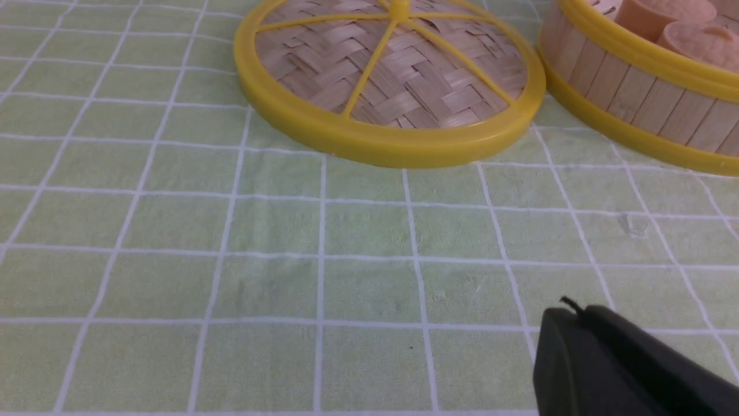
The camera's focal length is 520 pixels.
| distance from camera to the lid @ (392, 86) | 315 mm. |
| farther one between the spot at pixel (146, 354) and the spot at pixel (654, 334) | The spot at pixel (654, 334). |
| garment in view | No. |
